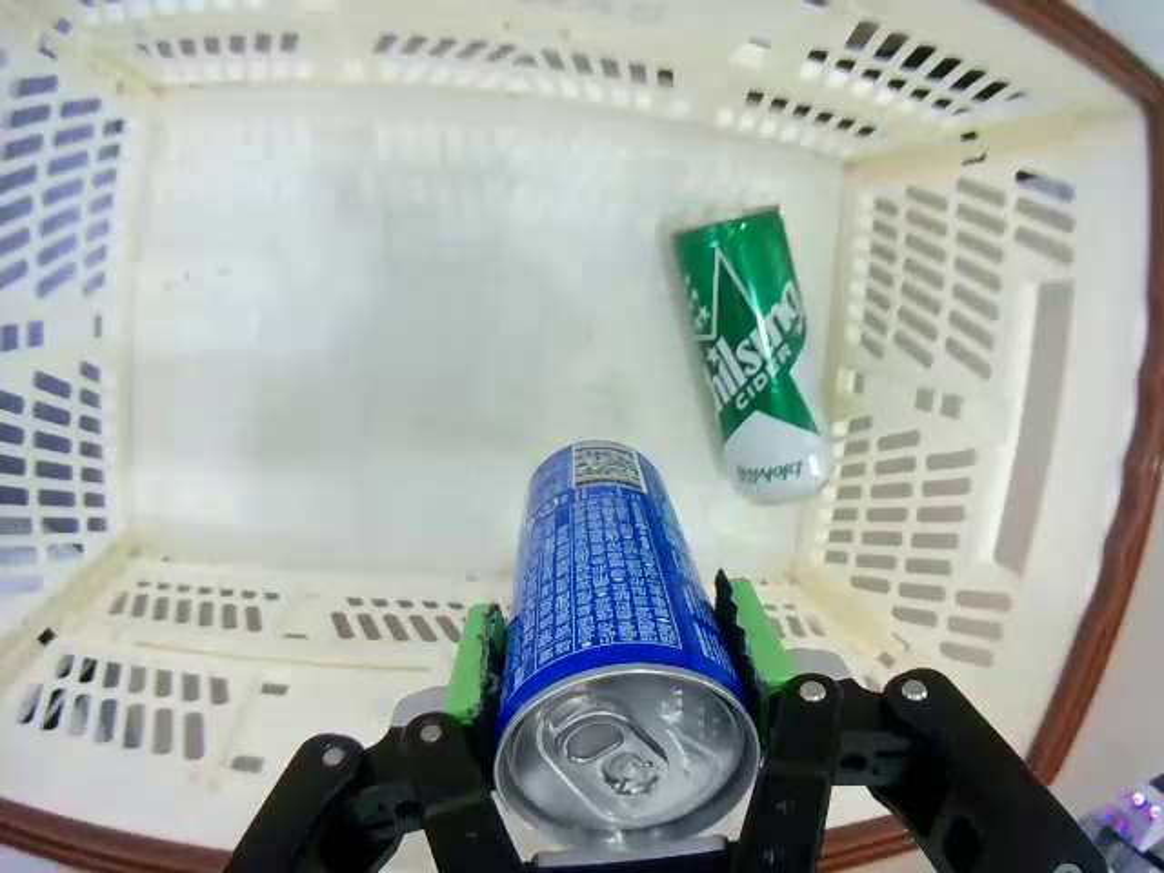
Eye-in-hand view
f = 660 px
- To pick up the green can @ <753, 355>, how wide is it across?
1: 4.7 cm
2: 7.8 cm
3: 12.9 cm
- 1
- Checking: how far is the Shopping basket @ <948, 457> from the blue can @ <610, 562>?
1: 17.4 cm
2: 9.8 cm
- 1
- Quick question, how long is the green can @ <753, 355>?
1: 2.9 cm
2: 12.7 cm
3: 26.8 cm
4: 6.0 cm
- 2
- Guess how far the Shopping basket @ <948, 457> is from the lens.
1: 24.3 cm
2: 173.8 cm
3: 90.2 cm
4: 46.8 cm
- 1
